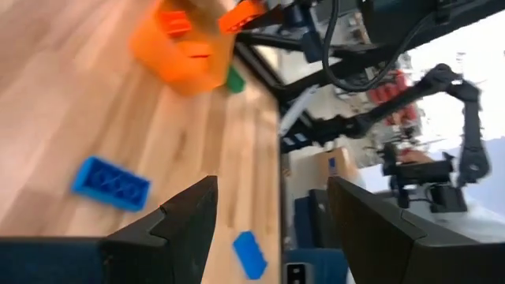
Comparing how far the blue block at (246,247) and the green block at (235,82) are from the camera, the farther is the green block.
The z-distance from the camera to the small blue studded plastic brick at (106,182) is twenty-four centimetres.
The object referred to as the small blue studded plastic brick at (106,182) is roughly seven centimetres long.
A gripper closing on the small blue studded plastic brick at (106,182) needs an opening of about four centimetres.
From the small blue studded plastic brick at (106,182) to the green block at (235,82) it is thirty-two centimetres.
